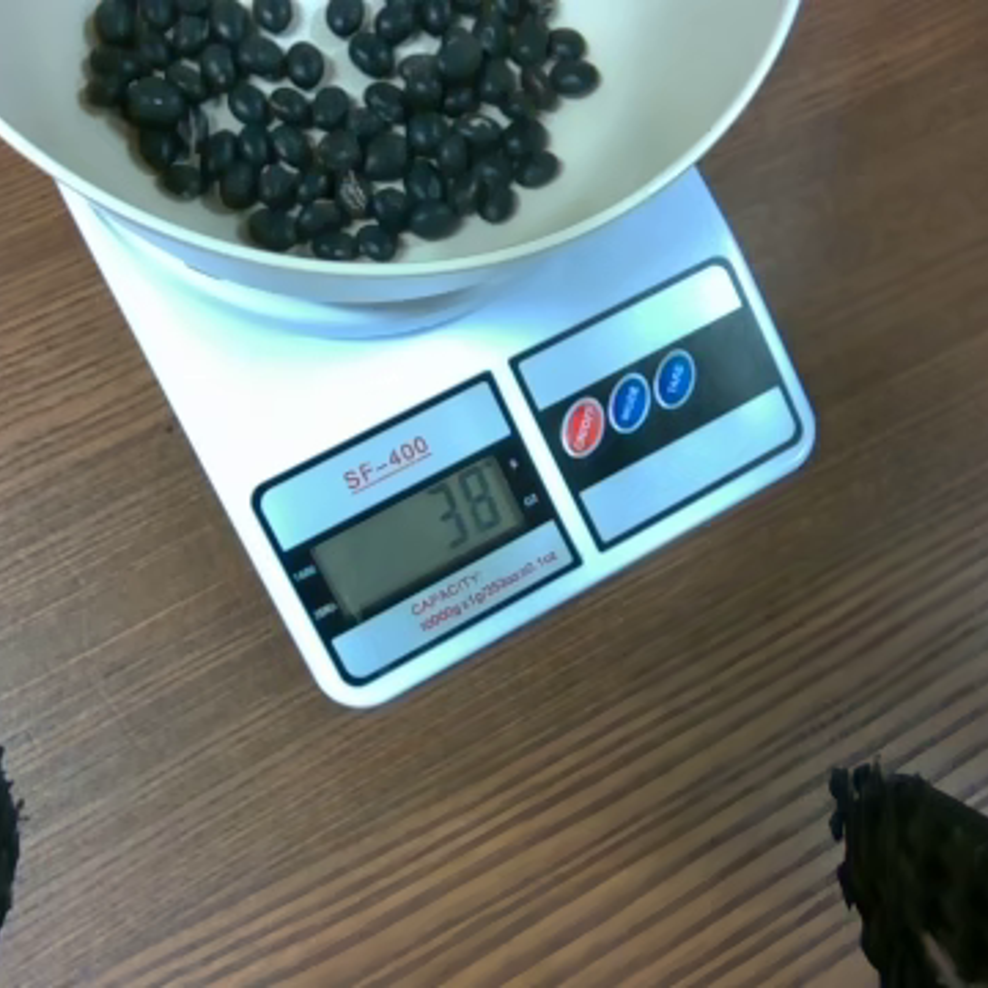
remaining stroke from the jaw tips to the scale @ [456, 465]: 13.5 centimeters
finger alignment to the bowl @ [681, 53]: right 4.9 centimeters, up 7.4 centimeters
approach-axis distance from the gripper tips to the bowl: 13.6 centimeters
